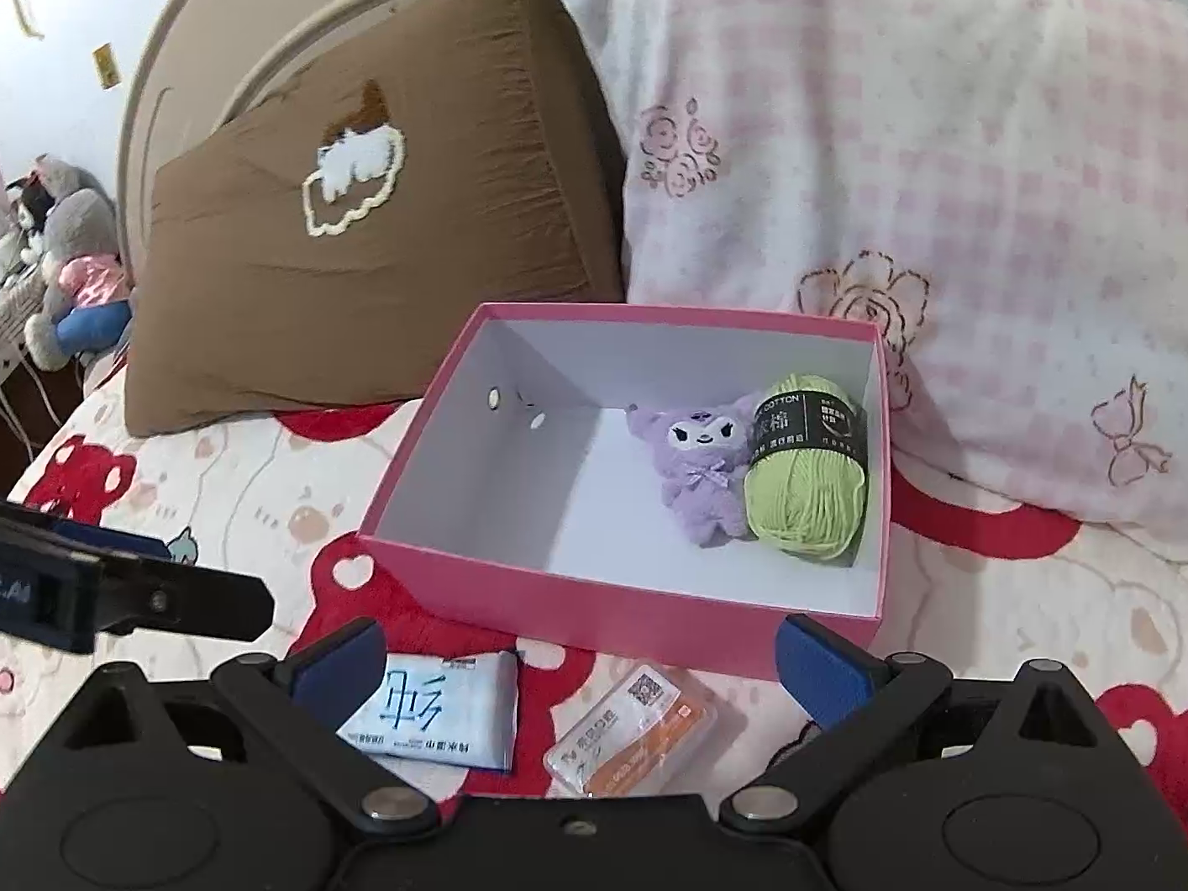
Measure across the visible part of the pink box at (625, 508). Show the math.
True size ≈ 22.9 cm
Opposite edges: (615, 654), (641, 307)
Size in the image = sqrt((641 - 615)^2 + (654 - 307)^2) = 348 px
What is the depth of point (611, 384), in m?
0.482
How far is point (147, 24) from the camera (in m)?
0.587
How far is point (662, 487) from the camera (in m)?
0.426
